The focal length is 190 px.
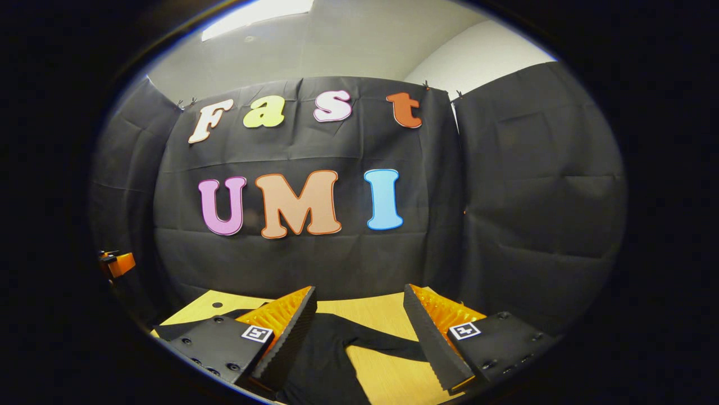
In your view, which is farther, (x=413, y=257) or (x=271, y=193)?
(x=413, y=257)

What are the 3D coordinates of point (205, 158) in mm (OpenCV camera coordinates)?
(-749, -351, 656)

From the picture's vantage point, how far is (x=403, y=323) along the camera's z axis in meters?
0.52

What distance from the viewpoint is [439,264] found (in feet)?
2.78

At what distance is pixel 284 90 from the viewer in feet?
2.40

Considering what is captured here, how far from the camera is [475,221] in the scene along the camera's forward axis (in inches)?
34.51

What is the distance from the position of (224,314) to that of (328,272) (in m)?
0.50

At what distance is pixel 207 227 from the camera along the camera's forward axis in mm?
665

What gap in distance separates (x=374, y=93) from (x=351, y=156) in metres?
0.50

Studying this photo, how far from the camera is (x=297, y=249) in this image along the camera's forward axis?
733 millimetres

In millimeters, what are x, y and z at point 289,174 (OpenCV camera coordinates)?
(-273, -217, 719)

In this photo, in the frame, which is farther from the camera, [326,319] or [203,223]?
[203,223]

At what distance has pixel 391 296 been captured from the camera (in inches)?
29.38

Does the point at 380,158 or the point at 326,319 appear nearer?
the point at 326,319

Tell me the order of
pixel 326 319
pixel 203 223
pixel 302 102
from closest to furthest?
pixel 326 319
pixel 203 223
pixel 302 102

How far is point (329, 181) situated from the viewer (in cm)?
74.4

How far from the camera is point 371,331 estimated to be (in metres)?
0.49

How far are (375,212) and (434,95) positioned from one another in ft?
3.29

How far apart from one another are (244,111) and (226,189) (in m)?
0.49

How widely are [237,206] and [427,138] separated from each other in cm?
99.9

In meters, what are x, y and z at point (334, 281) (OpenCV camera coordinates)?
(-0.086, 0.299, 0.756)

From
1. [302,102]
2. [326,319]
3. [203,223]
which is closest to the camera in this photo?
[326,319]

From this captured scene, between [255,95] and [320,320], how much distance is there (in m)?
1.27
